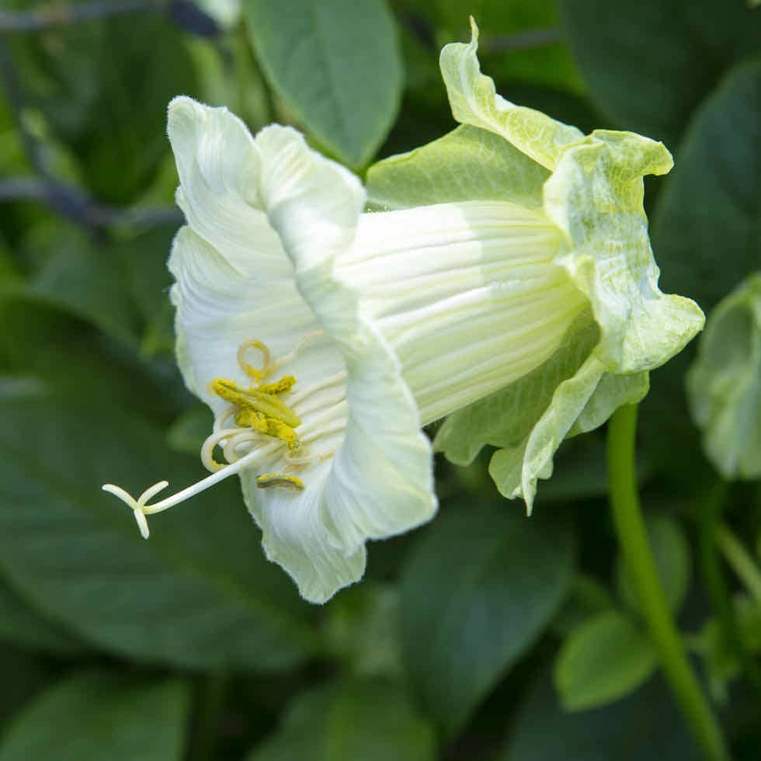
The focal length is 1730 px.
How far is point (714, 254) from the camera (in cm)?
22.0
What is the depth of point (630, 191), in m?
0.159
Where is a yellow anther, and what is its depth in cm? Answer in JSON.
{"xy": [255, 401], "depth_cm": 16.7}
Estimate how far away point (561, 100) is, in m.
0.240
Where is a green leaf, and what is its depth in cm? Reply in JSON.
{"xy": [478, 602], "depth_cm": 22.6}
